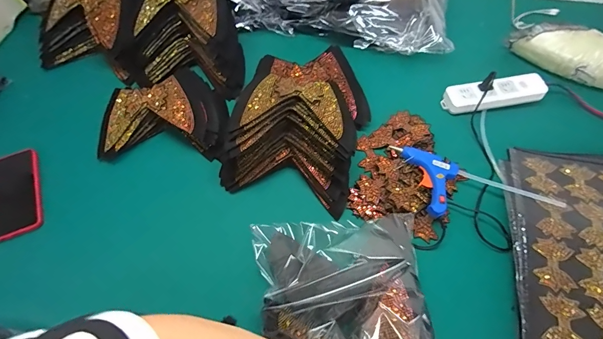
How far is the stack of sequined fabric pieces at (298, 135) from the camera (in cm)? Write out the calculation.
Opposite edges: (338, 47), (228, 191)
Physical size ≈ 33.8 cm
Apparent size = √((338 - 228)² + (191 - 47)²) = 181 px
Focal length ≈ 330 px
Distance = focal length × physical size / apparent size = 330 × 33.8 / 181 = 61.6 cm
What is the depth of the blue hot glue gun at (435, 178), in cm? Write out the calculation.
Opposite edges: (394, 146), (437, 217)
Physical size ≈ 14.9 cm
Apparent size = √((437 - 394)² + (217 - 146)²) = 83 px
Distance = focal length × physical size / apparent size = 330 × 14.9 / 83 = 59.2 cm
